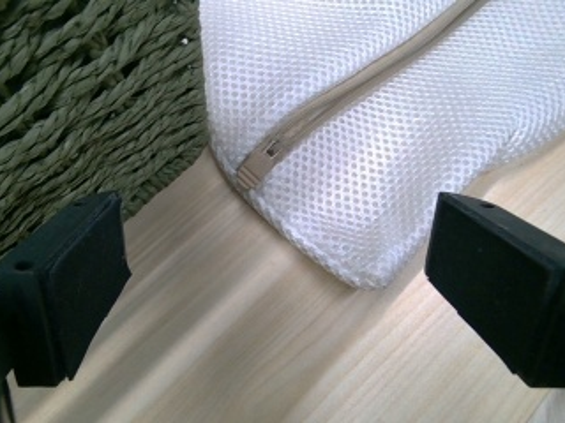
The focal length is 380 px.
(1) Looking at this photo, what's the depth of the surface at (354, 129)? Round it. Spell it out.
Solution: eighteen centimetres
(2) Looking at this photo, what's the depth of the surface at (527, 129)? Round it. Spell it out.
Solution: twenty centimetres
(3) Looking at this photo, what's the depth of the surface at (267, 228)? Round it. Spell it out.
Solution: seventeen centimetres
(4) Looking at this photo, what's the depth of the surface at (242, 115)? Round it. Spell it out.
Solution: seventeen centimetres
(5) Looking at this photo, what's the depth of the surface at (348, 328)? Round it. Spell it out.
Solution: sixteen centimetres
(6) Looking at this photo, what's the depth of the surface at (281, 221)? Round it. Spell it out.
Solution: seventeen centimetres
